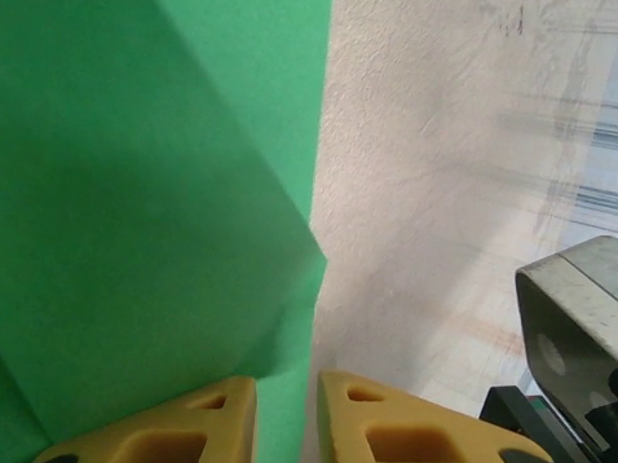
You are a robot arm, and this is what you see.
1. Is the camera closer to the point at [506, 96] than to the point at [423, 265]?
no
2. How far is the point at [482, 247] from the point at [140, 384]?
around 0.200 m
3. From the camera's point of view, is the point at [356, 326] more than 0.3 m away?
no
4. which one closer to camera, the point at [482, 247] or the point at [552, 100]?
the point at [482, 247]
